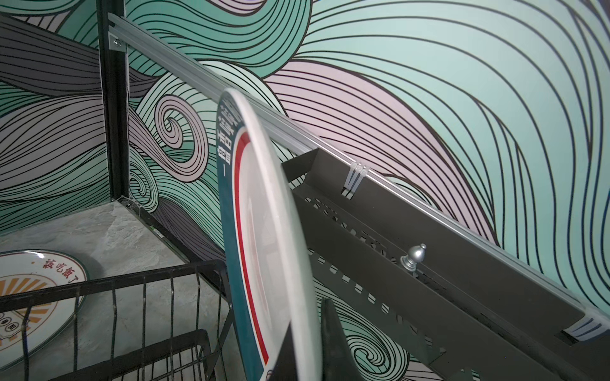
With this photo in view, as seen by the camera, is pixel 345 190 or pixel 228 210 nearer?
pixel 228 210

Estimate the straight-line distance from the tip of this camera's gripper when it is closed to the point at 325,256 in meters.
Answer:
0.09

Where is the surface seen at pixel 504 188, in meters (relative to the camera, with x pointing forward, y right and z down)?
(0.247, 0.220, 0.001)

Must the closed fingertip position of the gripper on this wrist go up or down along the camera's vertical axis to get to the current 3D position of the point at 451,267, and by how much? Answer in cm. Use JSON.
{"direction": "down", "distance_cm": 4.0}

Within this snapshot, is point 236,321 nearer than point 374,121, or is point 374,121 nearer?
point 236,321

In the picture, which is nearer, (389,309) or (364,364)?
(364,364)

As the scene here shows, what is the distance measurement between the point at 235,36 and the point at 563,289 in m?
0.53

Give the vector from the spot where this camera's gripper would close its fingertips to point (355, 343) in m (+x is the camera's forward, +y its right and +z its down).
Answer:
(0.320, 0.083, 0.232)

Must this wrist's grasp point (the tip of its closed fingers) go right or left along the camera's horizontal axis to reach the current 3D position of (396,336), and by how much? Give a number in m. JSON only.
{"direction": "right", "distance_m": 0.071}

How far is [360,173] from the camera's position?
0.892 ft

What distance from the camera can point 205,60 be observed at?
0.37m

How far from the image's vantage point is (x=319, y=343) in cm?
6.3

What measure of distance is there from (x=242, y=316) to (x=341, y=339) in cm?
4.0

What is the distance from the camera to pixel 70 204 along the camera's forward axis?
521 millimetres

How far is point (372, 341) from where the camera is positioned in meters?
0.07

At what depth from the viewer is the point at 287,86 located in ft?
1.06

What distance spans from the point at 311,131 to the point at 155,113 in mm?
376

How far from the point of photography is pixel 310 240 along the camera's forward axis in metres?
0.18

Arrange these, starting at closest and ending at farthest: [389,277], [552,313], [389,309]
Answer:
[389,277]
[389,309]
[552,313]

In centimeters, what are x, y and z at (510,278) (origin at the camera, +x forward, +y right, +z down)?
(23.5, 21.7, 9.4)

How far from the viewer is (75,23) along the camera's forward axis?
389 millimetres

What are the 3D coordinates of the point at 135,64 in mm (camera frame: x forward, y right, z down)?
(449, -375, -242)

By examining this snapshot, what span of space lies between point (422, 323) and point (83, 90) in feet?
2.25

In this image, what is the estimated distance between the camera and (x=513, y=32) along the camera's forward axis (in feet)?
0.68

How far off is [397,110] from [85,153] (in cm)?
67.4

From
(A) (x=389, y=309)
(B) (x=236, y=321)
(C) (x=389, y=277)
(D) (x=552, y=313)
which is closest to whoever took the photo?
(B) (x=236, y=321)

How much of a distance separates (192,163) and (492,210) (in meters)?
0.53
